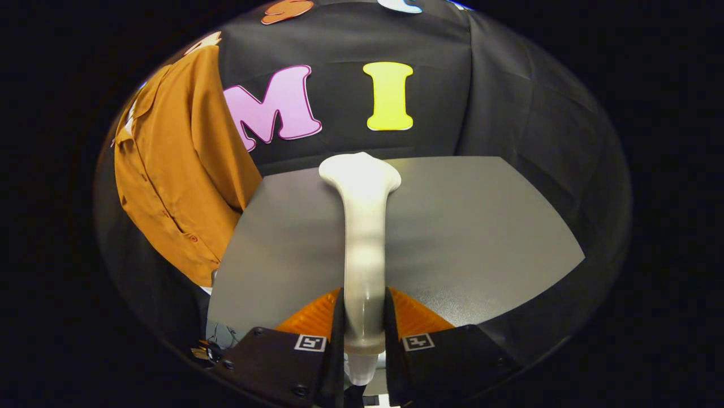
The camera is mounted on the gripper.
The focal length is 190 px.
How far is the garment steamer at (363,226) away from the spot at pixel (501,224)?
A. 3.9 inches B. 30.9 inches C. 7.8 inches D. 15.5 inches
C

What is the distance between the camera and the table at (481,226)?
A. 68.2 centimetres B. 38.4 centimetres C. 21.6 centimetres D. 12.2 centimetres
C

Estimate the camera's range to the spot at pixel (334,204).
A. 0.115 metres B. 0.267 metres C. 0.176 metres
B

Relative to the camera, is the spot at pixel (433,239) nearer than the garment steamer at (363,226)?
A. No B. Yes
A

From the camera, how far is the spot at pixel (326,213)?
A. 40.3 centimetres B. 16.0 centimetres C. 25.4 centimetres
C

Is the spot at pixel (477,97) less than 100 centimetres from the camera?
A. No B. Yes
B

